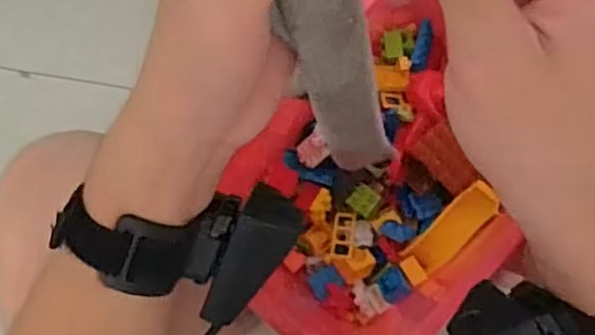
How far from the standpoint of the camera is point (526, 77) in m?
0.221

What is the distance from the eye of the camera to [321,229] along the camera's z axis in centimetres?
82.7

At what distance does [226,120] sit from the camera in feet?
0.882

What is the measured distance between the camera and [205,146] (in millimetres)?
279

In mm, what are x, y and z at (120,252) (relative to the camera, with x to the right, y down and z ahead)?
(-77, 36, 292)

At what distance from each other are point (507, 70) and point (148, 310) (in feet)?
0.630

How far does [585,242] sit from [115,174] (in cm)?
18.3

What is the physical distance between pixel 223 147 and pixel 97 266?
0.077 m

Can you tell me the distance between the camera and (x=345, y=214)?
833mm

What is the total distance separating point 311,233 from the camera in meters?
0.825

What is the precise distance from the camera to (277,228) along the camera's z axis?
0.315m

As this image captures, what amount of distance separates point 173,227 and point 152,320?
2.07 inches

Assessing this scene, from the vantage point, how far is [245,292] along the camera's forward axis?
0.331m

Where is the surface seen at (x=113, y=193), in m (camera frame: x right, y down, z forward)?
(-0.078, 0.010, 0.283)

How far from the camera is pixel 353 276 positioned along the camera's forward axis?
799 mm

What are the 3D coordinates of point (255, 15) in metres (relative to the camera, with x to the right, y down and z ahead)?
(-0.015, -0.052, 0.231)
